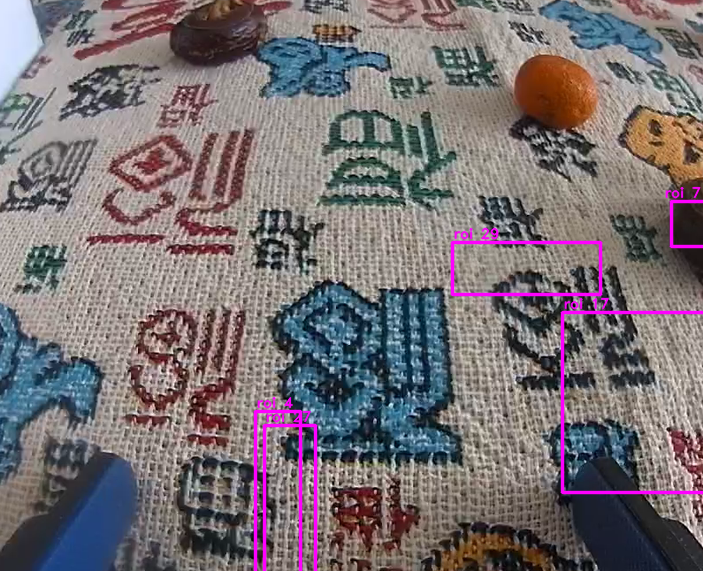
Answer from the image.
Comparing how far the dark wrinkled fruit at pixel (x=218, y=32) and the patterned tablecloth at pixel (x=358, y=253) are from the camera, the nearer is the patterned tablecloth.
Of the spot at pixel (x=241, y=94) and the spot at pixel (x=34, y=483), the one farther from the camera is the spot at pixel (x=241, y=94).
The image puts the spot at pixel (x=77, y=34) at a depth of 26.3 cm.
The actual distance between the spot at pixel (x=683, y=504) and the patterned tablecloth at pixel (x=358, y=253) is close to 10.9 cm.
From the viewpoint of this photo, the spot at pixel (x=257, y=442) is 11.8 cm away.
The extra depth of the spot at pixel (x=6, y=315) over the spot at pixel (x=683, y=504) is 3.6 cm.
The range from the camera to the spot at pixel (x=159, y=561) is 10.0 cm.
